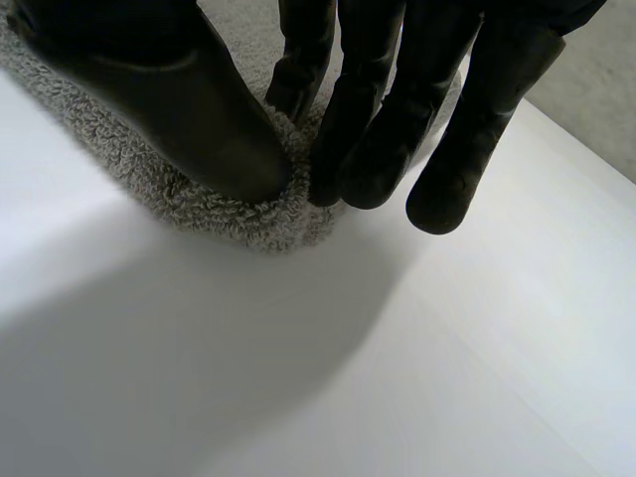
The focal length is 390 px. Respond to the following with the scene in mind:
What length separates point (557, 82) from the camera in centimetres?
55.1

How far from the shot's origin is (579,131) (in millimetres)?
557

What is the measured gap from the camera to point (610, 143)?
541 millimetres

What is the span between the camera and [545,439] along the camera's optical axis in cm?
14.7

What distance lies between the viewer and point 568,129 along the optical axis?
562mm

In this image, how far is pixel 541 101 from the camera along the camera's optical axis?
571 millimetres

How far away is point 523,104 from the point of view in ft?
1.81

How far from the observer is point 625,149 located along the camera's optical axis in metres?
0.53

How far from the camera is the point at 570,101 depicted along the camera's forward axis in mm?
550

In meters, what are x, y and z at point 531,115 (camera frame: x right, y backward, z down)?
(0.295, -0.528, -0.163)

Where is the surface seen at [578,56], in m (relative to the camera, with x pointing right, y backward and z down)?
(0.360, -0.527, -0.244)
